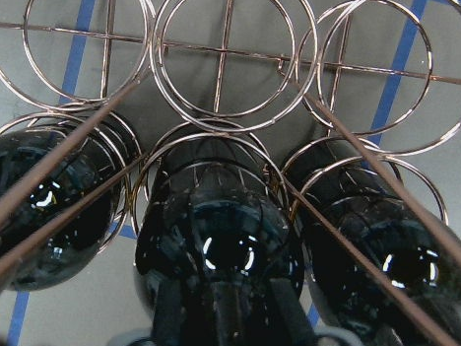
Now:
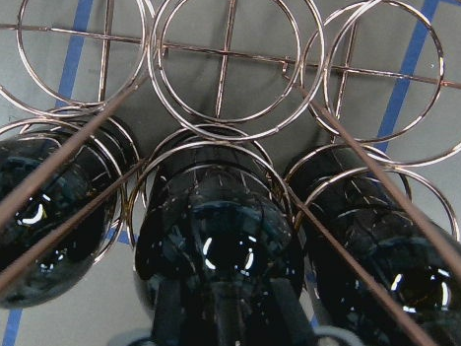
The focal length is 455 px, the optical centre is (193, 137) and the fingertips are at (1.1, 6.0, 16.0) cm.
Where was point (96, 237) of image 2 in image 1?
[102, 224]
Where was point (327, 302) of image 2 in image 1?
[323, 285]
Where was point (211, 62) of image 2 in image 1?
[209, 60]
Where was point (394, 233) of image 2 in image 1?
[386, 216]
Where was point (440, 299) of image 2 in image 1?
[428, 275]
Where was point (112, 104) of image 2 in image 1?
[116, 98]
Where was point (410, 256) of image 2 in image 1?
[400, 237]
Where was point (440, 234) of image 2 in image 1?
[429, 217]
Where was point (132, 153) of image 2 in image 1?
[134, 147]
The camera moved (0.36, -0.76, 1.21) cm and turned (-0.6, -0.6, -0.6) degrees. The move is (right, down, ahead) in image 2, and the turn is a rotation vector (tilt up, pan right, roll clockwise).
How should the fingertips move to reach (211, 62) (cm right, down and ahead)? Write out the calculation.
Same point in image 1: (209, 60)
Lens distortion: small
With the camera's turn undone = (209, 60) rotated by (0.6, 0.6, 0.6) degrees = (215, 55)
Parallax in y = 55 - 62 = -7 px, too small to triangulate
Depth by eye ~ 33.3 cm
Right of the camera = (x - centre x) * depth / focal length = (211 - 193) * 33.3 / 455 = 1.3 cm
Down from the camera = (y - centre y) * depth / focal length = (62 - 137) * 33.3 / 455 = -5.5 cm
Offset = (right, down, depth) - fingertips = (1.3, -5.5, 33.3) - (1.1, 6.0, 16.0) = (0.2, -11.5, 17.3) cm
Between the fingers? no
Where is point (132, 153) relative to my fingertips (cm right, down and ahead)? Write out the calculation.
Same point in image 1: (134, 147)
Lens distortion: small
With the camera's turn undone = (134, 147) rotated by (0.6, 0.6, 0.6) degrees = (139, 142)
Parallax in y = 142 - 153 = -11 px
Pixels from centre = 142 - 137 = 5 px
Depth = (focal length * move down - pixels from centre * move ahead) / parallax = (455 * (-0.76) - 5 * 1.21) / (-11) = (-345.8 - 6.05) / (-11) = -351.85 / (-11) = 32.0 cm
Right of the camera = (x - centre x) * depth / focal length = (132 - 193) * 32.0 / 455 = -4.3 cm
Down from the camera = (y - centre y) * depth / focal length = (153 - 137) * 32.0 / 455 = 1.1 cm
Offset = (right, down, depth) - fingertips = (-4.3, 1.1, 32.0) - (1.1, 6.0, 16.0) = (-5.4, -4.9, 16.0) cm
Between the fingers? no
